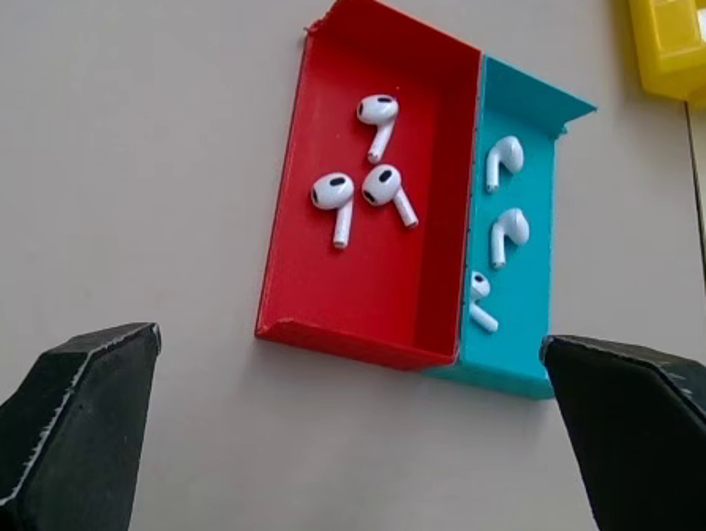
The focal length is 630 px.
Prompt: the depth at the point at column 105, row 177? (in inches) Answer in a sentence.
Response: Looking through the camera, the point at column 105, row 177 is about 9.0 in away.

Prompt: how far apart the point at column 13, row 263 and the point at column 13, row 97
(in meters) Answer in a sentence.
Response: Taking depth into account, the point at column 13, row 263 and the point at column 13, row 97 are 0.063 m apart.

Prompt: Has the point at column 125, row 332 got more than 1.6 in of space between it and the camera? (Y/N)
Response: Y

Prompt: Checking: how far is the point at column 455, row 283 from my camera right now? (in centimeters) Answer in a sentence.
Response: The point at column 455, row 283 is at a depth of 25.7 cm.

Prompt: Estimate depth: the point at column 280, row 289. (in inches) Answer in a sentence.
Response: Along the camera's viewing axis, the point at column 280, row 289 is 9.6 in out.

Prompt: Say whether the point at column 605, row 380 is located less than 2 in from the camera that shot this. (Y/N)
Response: N

